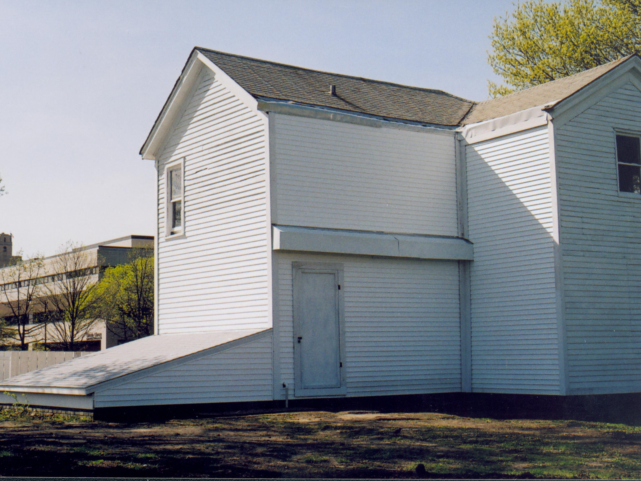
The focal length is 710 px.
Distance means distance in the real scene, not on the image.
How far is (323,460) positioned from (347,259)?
23.1ft

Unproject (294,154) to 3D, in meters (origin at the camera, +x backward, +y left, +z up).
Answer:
(-14.95, 0.55, 1.80)

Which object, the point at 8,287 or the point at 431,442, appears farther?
the point at 8,287

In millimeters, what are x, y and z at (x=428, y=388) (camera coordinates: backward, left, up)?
(-16002, -2409, -3298)

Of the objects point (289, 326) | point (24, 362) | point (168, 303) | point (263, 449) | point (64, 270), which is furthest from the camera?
point (64, 270)

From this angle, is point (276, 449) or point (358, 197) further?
point (358, 197)

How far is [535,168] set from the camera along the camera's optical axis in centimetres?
1547

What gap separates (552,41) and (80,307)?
26606mm

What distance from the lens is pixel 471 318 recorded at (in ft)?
54.5

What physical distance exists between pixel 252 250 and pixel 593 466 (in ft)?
26.8

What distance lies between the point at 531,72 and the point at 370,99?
1290 cm

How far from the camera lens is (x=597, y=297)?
49.6 feet

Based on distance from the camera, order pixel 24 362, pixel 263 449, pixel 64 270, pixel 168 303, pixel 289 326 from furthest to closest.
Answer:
pixel 64 270, pixel 24 362, pixel 168 303, pixel 289 326, pixel 263 449

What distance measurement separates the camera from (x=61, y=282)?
38447 mm

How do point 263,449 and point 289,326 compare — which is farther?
point 289,326

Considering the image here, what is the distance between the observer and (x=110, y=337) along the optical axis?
45.2m

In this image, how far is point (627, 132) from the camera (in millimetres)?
16256

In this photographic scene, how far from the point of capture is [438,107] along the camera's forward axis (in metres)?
18.9

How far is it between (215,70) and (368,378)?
7.67 metres

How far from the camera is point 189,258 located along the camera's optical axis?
54.7 ft

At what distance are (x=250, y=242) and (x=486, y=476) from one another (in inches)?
315

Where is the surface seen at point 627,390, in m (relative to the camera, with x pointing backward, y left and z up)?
(-15.09, -6.45, -3.15)

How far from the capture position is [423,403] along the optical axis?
604 inches
